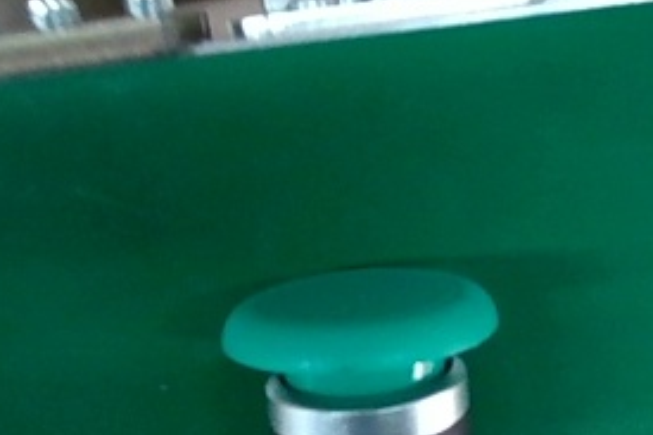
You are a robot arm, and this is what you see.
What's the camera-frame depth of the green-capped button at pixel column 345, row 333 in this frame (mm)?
131
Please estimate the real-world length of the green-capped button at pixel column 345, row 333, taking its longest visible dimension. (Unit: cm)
3.9
